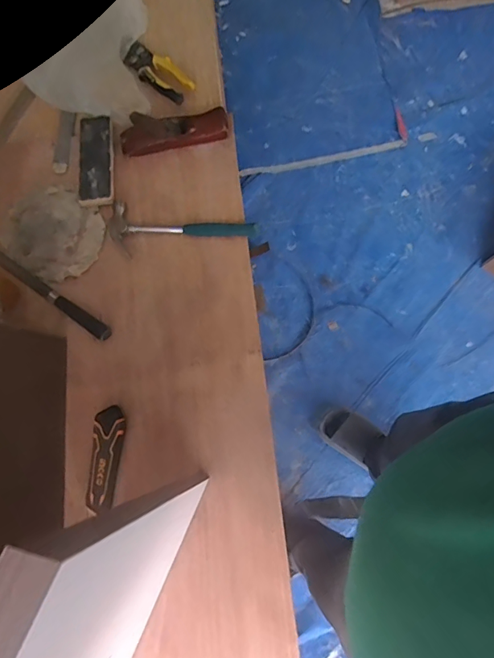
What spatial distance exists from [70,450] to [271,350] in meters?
0.736

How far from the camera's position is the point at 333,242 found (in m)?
1.388

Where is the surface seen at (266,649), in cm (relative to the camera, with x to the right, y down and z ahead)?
(2.6, 44.0, 60.3)

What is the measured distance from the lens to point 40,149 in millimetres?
815

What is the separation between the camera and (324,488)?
3.968 ft

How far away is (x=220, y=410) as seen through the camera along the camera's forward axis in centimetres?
68.3

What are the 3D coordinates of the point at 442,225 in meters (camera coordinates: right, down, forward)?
(0.608, -0.321, 1.364)

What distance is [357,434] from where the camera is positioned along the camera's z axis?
3.954ft

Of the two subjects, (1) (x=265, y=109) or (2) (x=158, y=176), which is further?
(1) (x=265, y=109)

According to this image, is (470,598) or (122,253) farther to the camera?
(122,253)

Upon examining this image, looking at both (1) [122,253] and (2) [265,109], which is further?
(2) [265,109]

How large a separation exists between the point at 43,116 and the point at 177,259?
396mm

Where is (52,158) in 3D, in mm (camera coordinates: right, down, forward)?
(-357, -313, 807)

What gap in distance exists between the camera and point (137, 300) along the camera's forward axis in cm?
73.9

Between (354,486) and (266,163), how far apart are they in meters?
1.064

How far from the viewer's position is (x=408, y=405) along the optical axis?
4.070 feet

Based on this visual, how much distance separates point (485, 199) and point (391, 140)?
0.354 meters

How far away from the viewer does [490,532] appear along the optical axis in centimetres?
21.0

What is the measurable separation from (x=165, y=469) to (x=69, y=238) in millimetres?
423

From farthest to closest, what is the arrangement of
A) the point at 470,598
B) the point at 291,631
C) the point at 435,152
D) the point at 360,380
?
the point at 435,152 > the point at 360,380 > the point at 291,631 > the point at 470,598

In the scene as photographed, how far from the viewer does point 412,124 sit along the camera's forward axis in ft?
4.835

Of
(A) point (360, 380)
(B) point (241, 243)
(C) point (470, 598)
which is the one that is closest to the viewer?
(C) point (470, 598)

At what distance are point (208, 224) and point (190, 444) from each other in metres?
0.367
